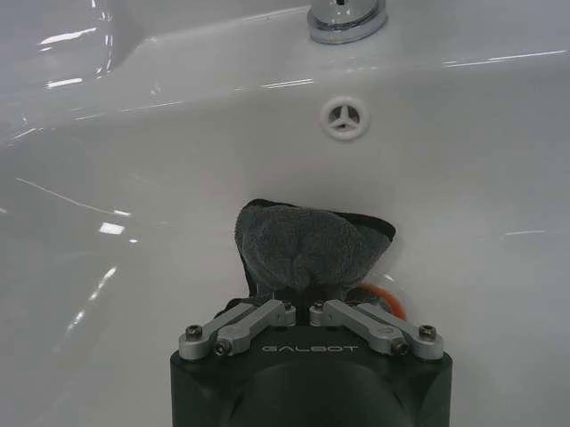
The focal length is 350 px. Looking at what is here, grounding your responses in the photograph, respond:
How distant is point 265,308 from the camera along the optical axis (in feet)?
0.473

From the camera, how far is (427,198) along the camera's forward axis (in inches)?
8.89

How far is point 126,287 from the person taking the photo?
10.89 inches

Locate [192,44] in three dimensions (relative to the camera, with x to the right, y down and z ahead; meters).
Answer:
(-0.061, -0.119, 0.241)

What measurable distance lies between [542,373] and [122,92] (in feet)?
1.000

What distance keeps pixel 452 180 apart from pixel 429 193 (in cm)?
1.6

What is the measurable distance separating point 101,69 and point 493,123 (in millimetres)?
260

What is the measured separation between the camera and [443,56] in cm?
17.9

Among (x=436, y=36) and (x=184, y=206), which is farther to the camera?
(x=184, y=206)

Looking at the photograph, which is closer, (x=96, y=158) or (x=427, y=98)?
(x=427, y=98)

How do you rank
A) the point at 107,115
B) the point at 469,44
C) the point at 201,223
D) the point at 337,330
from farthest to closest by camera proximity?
1. the point at 201,223
2. the point at 107,115
3. the point at 469,44
4. the point at 337,330

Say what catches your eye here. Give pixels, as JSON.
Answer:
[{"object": "towel", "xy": [303, 245]}]

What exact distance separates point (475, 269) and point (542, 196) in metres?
0.058

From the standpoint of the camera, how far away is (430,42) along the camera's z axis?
7.31 inches

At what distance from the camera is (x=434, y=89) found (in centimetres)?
18.2

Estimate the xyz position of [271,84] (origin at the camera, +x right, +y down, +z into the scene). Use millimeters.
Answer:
(-5, -76, 200)

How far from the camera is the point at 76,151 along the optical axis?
9.40 inches

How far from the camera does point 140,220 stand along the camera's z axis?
0.885ft
